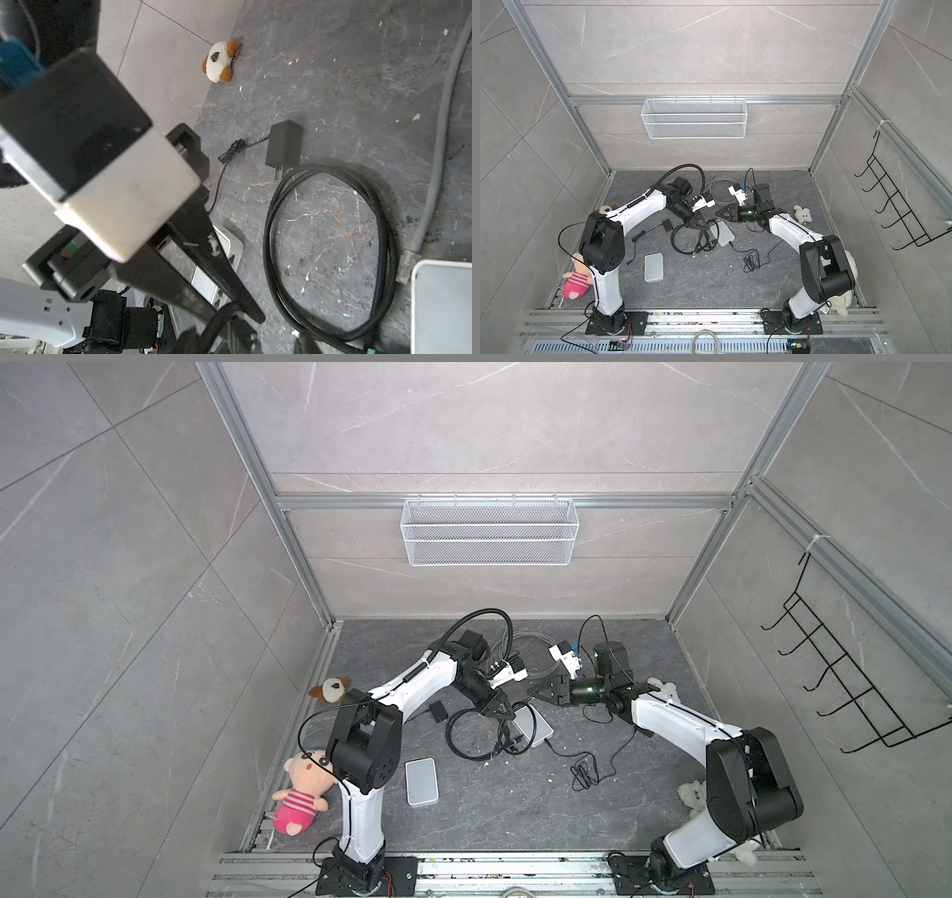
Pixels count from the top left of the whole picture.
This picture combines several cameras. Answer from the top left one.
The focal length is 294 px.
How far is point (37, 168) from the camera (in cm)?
6.5
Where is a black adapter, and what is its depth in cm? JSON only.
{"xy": [283, 144], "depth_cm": 34.2}
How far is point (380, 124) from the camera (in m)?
0.272
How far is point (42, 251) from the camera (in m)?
0.134
